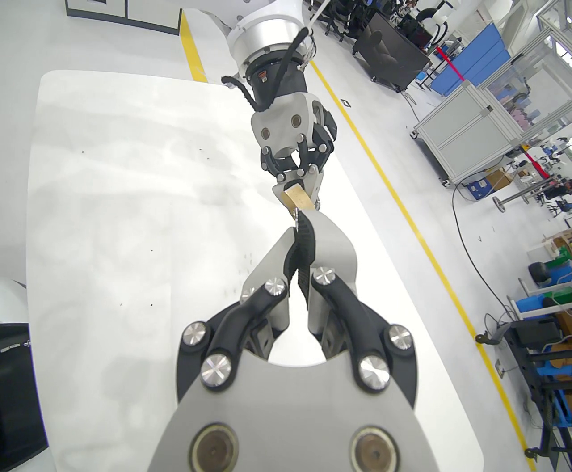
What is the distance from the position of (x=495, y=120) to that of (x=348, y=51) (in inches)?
103.11

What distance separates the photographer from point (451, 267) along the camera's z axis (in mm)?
1846

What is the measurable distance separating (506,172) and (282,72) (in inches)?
145.35

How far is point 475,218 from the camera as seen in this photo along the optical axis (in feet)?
8.449

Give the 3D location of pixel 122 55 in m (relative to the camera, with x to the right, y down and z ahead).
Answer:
(-1.161, -1.184, 1.339)

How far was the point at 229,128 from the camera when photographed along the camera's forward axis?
0.467 metres

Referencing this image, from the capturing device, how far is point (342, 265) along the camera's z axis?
101 millimetres

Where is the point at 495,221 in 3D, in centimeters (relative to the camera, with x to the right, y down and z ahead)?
(291.6, -6.5, 286.4)

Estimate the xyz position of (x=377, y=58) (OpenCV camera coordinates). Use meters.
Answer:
(1.354, -2.551, 3.122)

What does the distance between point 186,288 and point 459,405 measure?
570 millimetres

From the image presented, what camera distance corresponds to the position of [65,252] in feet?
0.822

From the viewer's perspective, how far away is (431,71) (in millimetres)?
4854

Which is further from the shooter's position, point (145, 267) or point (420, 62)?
point (420, 62)

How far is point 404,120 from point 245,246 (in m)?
3.590

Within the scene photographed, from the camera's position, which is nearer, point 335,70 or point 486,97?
point 486,97

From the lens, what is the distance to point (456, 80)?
16.349 ft

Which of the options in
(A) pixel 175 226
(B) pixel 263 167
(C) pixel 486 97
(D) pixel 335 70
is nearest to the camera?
(B) pixel 263 167

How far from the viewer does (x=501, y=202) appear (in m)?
3.212

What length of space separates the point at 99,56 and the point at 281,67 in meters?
1.916

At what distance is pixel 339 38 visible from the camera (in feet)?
12.010

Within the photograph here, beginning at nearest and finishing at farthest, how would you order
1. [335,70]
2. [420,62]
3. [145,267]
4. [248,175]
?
[145,267], [248,175], [335,70], [420,62]

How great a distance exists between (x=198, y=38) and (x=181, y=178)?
2216 mm
